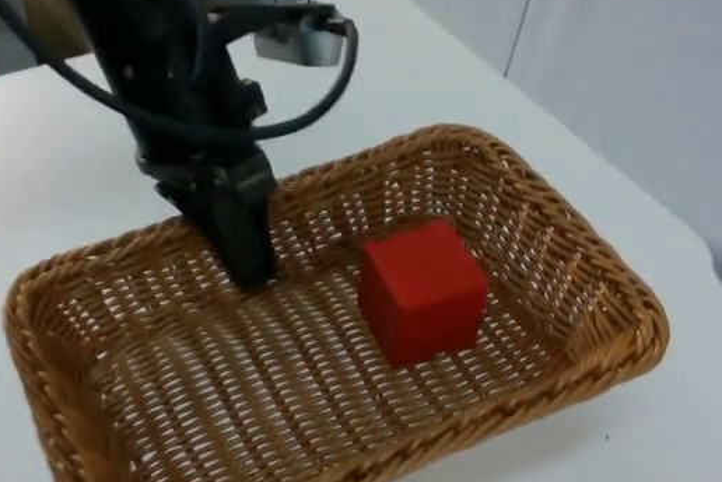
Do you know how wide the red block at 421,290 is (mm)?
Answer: ~88 millimeters
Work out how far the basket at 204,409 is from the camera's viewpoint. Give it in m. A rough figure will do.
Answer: ~0.55 meters
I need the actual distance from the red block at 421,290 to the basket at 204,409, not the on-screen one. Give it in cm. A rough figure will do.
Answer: ~16 centimeters
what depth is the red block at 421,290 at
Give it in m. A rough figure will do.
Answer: ~0.53 meters
